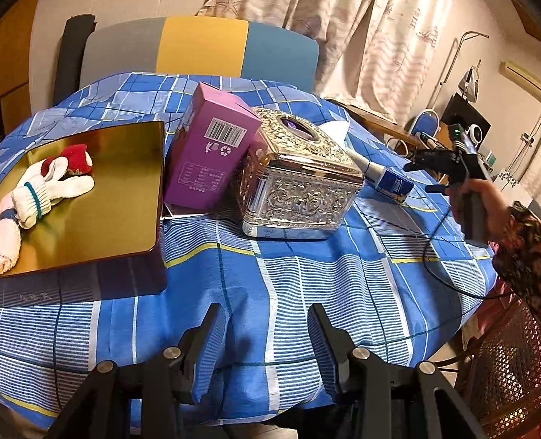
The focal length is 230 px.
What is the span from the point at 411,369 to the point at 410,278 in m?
0.256

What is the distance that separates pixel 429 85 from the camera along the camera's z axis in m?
1.484

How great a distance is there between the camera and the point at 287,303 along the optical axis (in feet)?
0.624

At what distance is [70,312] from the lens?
0.435 feet

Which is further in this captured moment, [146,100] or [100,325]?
[146,100]

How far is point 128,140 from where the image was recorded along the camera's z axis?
1.044ft

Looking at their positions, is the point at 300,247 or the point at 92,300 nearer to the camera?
the point at 92,300

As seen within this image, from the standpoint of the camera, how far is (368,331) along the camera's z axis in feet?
0.601

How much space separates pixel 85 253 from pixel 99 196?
96 mm

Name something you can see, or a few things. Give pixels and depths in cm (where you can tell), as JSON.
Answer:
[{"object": "silver tissue box", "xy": [301, 179], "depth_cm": 21.0}, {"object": "pink rolled cloth", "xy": [3, 247]}, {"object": "purple box", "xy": [211, 149], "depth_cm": 20.6}, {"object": "white glove", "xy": [50, 195]}, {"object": "gold tray", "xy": [94, 225], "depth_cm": 20.6}]

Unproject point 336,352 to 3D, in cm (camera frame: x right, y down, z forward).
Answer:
(2.5, 4.9, 7.3)

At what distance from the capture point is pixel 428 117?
1.623 m

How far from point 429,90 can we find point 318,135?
7.256ft

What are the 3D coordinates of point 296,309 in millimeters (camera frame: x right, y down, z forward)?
(24, 79, 194)

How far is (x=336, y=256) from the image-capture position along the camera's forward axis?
259 mm

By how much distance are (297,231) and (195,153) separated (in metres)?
0.134

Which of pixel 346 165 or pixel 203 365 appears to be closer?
pixel 203 365

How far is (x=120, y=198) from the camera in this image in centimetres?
24.7
